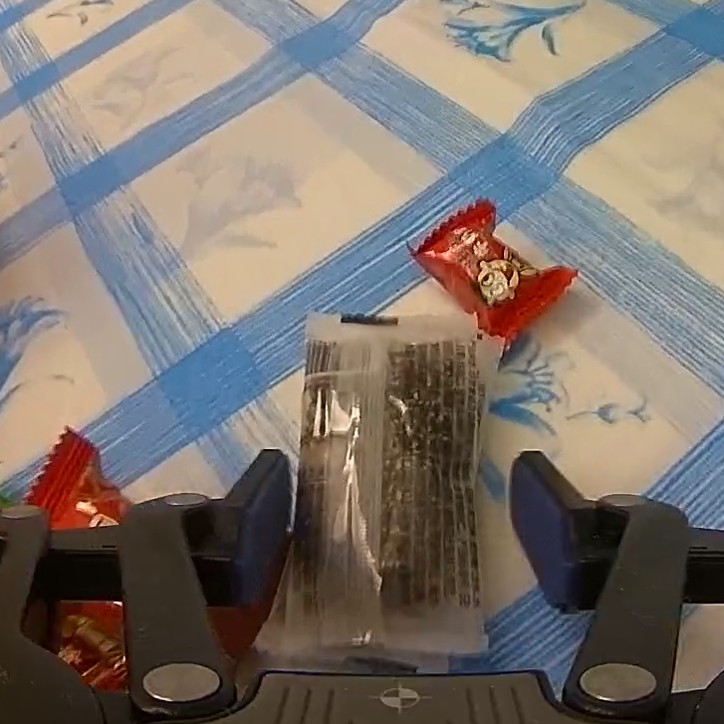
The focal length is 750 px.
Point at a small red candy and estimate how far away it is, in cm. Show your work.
Position in the image: (491, 281)
Opposite edges: (450, 217), (541, 314)
Apparent span = sqrt((541 - 450)^2 + (314 - 217)^2) = 133 px
Physical span: about 3.6 cm
Distance = focal length * physical span / apparent span = 750 * 3.6 / 133 = 20.3 cm
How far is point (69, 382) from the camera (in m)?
0.216
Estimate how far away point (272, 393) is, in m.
0.199
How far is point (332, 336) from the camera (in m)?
0.181
